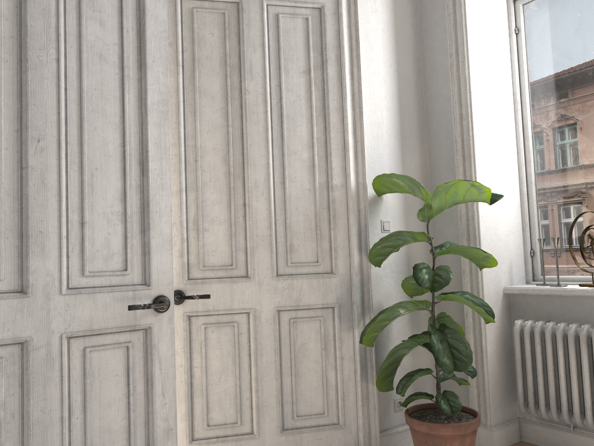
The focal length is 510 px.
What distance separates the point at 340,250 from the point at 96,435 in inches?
61.4

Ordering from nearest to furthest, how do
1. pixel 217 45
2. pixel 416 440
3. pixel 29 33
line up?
pixel 29 33, pixel 416 440, pixel 217 45

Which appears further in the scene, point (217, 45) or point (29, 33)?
point (217, 45)

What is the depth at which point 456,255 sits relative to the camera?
3.25 metres

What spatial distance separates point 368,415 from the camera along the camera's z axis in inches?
116

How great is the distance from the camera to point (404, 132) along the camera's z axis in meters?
3.33

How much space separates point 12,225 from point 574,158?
307 cm

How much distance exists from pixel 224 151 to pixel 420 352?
5.71 feet

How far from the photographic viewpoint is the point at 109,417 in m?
2.18

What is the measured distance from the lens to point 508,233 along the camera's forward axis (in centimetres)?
328

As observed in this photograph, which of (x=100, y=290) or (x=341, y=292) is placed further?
(x=341, y=292)

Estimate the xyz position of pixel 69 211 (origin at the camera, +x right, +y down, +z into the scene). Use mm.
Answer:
(-948, -68, 2147)

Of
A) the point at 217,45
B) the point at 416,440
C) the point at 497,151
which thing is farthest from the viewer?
the point at 497,151

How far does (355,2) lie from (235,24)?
0.75 metres

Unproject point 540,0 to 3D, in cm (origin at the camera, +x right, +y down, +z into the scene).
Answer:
(158, -147, 334)

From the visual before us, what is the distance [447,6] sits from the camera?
327cm

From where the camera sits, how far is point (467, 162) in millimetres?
3179

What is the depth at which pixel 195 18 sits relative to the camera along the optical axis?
2.91m

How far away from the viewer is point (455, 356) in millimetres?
2591

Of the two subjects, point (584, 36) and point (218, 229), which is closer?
point (218, 229)

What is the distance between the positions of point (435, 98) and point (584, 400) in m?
1.98

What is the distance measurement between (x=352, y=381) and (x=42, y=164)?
6.43 feet

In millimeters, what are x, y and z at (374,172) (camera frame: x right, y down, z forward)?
(473, -337, 3142)
